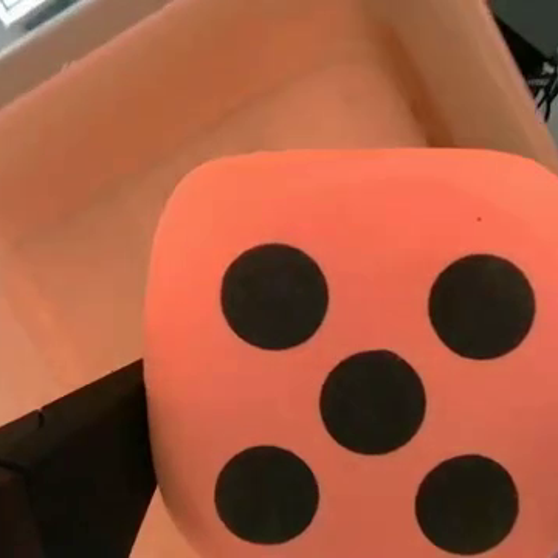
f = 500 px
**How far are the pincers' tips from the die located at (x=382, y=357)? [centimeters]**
Close to 3.3 cm.

